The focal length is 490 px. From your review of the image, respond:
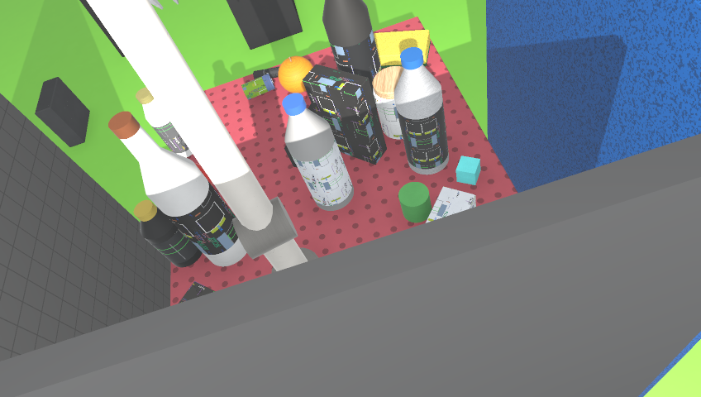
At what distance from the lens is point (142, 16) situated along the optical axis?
41.3cm

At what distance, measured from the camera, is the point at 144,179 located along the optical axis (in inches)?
24.98

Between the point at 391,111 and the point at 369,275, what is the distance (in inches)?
24.21

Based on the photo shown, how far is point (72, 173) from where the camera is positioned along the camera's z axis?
3.731 feet

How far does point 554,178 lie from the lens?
3.328ft

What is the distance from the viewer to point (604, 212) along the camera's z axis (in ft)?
0.68

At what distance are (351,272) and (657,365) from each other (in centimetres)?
40.2

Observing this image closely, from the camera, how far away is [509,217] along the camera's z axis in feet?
0.69

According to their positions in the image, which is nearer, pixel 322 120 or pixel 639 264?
pixel 639 264

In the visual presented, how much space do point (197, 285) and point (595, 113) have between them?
2.147ft

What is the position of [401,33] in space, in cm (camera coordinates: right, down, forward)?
(10.2, -33.1, 97.7)

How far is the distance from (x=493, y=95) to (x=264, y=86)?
1.944 ft

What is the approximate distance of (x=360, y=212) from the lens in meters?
0.79

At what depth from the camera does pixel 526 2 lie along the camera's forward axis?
86.9 cm

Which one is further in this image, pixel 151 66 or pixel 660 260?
pixel 151 66

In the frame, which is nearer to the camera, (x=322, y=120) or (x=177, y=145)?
(x=322, y=120)

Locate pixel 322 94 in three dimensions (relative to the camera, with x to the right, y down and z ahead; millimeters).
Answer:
(-43, -161, 755)
